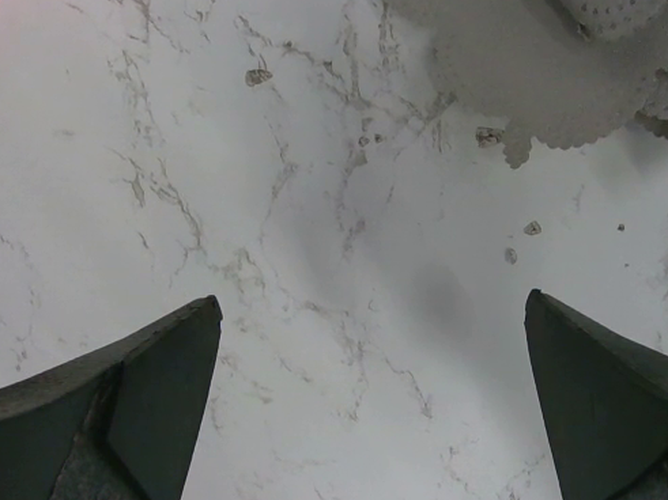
Give me the depth of point column 44, row 241.
251 millimeters
Could you estimate how far point column 185, row 390 is from the camera?
126 millimeters
How much distance separates the camera from point column 664, row 324?
166 millimeters
What distance is point column 102, row 212 from the camera at?
235 millimeters
Depth comparison between point column 584, row 470 and point column 641, row 238: which is farther?
point column 641, row 238
